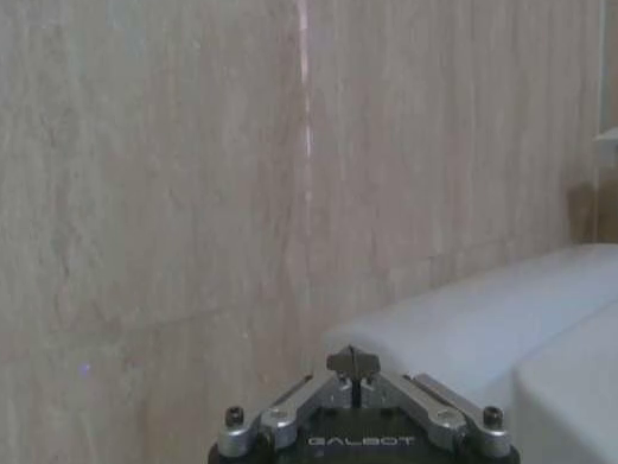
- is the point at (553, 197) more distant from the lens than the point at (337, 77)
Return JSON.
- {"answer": true}
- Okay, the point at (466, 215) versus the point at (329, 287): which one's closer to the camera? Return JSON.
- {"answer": "point at (329, 287)"}
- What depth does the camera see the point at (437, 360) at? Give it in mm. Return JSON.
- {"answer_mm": 251}
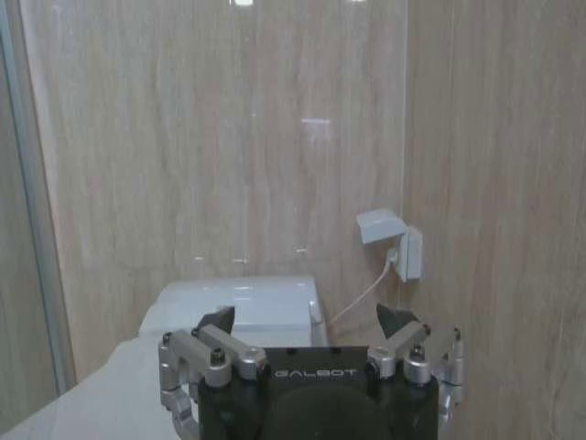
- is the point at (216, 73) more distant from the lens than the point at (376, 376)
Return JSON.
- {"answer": true}
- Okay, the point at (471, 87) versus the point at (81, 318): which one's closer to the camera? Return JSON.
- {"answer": "point at (471, 87)"}
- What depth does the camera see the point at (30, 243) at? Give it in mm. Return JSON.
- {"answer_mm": 872}
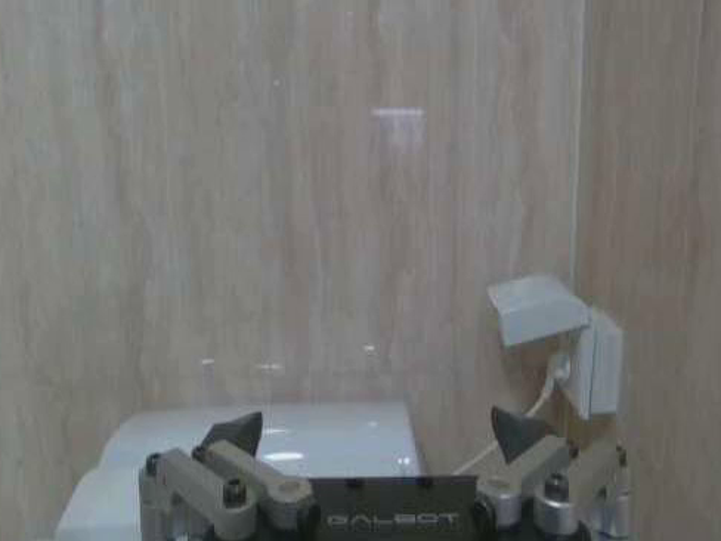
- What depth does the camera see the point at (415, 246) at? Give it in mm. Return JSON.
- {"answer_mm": 747}
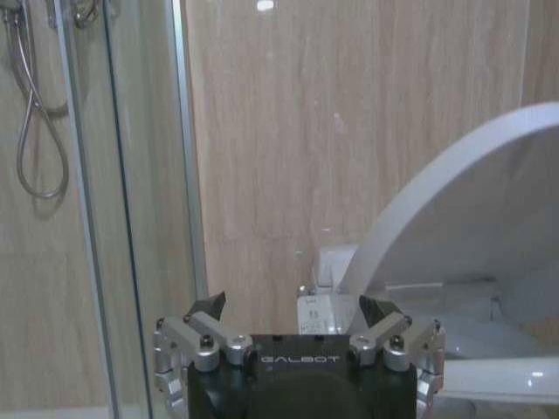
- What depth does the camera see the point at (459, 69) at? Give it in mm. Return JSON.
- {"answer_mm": 893}
